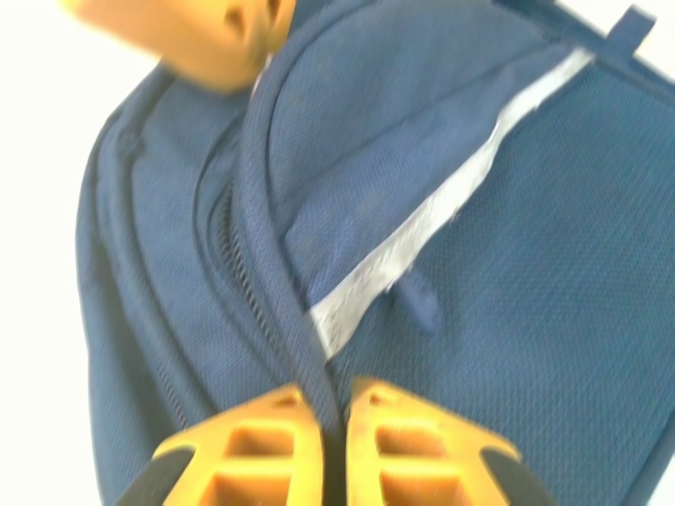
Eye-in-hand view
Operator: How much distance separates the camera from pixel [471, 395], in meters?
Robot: 0.111
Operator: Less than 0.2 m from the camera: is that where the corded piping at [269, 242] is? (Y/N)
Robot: Y
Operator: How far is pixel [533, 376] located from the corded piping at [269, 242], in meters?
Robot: 0.088
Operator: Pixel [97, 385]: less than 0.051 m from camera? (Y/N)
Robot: N
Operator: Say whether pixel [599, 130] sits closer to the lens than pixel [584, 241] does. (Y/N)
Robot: N
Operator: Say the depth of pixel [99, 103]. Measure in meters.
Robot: 0.242
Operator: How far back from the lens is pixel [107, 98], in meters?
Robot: 0.245
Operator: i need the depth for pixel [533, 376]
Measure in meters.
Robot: 0.116
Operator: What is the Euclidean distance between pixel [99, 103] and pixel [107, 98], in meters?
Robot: 0.006
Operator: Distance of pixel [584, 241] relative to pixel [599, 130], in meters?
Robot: 0.062
